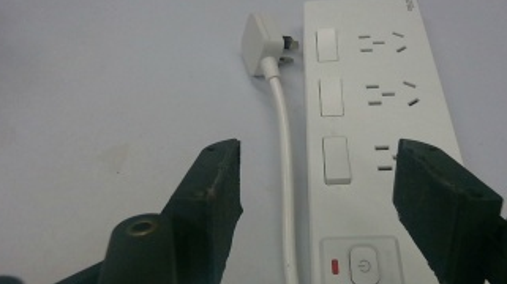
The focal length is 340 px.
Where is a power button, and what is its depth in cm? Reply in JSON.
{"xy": [365, 273], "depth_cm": 16.1}
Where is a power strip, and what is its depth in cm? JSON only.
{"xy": [375, 92], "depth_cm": 21.4}
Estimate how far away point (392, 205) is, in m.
0.178
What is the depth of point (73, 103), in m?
0.259
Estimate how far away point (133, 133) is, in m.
0.242
